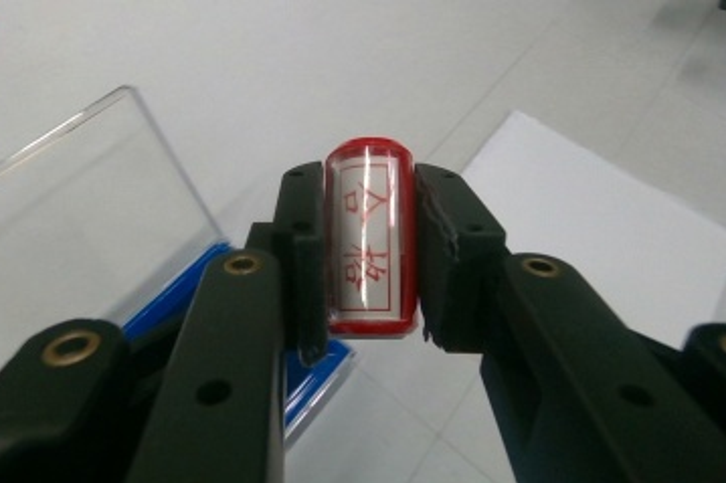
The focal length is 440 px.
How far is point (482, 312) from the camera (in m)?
0.09
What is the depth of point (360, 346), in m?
0.21
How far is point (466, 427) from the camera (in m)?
0.20
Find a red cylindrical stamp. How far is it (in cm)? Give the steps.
Location: (369, 166)
Edge pixels: (371, 138), (371, 336)
Apparent size = 336 - 138 = 198 px
Real size ~ 4.7 cm
Distance from the camera = focal length * real size / apparent size = 440 * 4.7 / 198 = 10.4 cm
